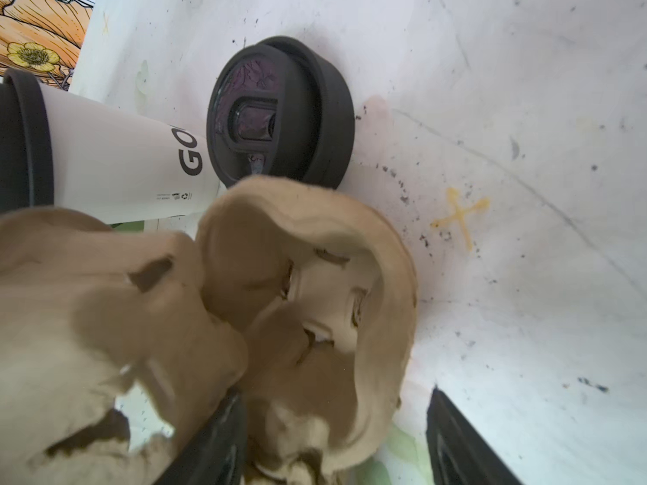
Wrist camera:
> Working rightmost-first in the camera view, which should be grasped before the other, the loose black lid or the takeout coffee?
The loose black lid.
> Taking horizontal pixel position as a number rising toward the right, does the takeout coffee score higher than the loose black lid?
No.
